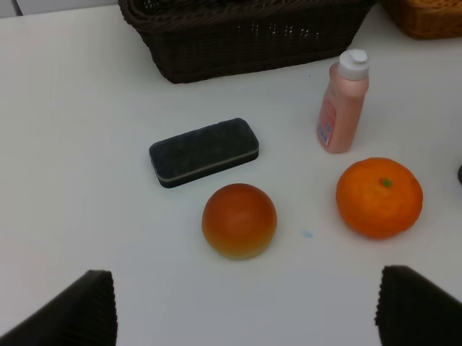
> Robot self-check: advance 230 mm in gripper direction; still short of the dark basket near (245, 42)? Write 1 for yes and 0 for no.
1
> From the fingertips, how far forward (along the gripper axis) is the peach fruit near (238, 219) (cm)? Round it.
About 20 cm.
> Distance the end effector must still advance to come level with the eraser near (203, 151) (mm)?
About 293 mm.
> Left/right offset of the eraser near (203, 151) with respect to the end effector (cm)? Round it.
Left by 3 cm.
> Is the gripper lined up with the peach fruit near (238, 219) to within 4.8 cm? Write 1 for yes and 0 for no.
0
